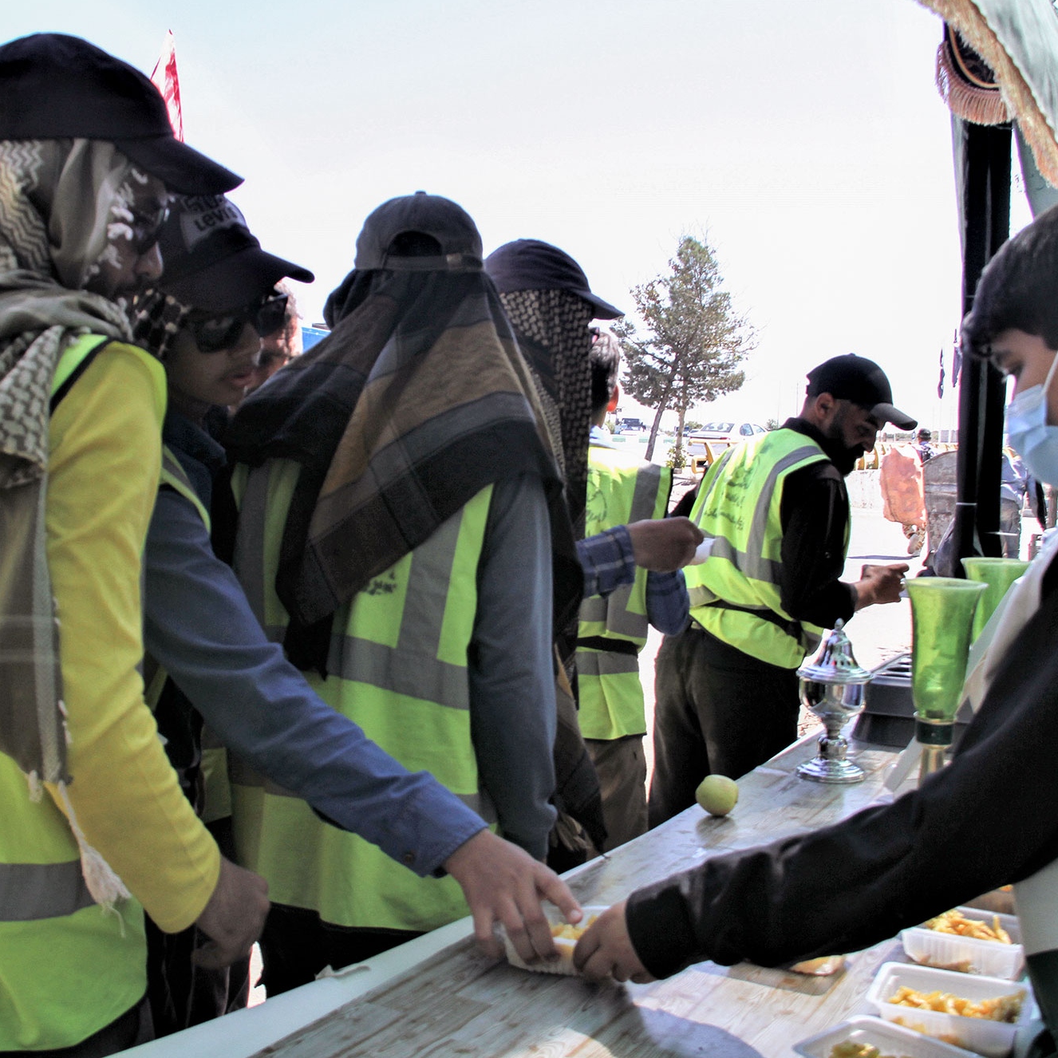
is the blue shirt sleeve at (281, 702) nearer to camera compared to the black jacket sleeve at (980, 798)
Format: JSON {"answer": false}
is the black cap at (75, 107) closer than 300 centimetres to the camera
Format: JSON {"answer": true}
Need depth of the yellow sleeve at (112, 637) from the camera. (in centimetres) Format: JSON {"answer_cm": 117.3}
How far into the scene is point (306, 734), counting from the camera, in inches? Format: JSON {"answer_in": 55.0}
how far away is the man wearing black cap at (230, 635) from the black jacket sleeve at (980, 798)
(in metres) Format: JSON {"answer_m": 0.722}
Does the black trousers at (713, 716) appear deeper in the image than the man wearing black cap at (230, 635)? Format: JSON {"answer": true}
